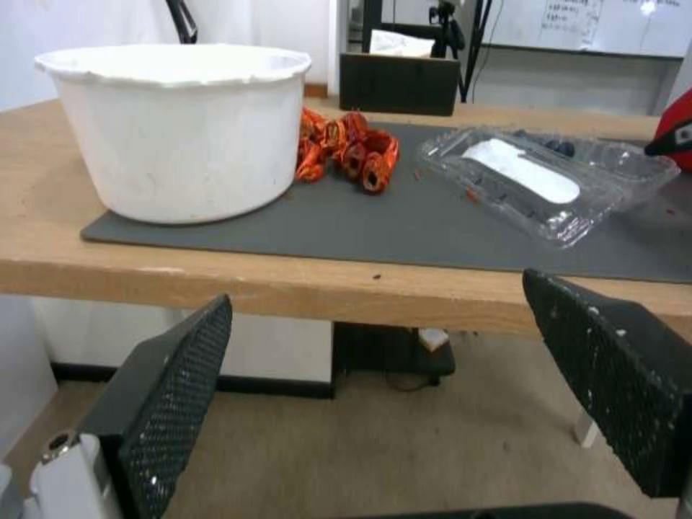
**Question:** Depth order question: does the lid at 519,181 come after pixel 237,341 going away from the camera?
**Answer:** no

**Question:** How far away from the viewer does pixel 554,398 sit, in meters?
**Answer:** Approximately 1.239 m.

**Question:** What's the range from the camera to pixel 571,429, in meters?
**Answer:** About 1.148 m.

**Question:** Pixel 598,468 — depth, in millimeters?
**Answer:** I'd estimate 1054 mm.

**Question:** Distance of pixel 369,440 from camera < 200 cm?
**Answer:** yes

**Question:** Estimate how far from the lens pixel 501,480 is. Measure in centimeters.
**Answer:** Estimated at 100.7 cm.

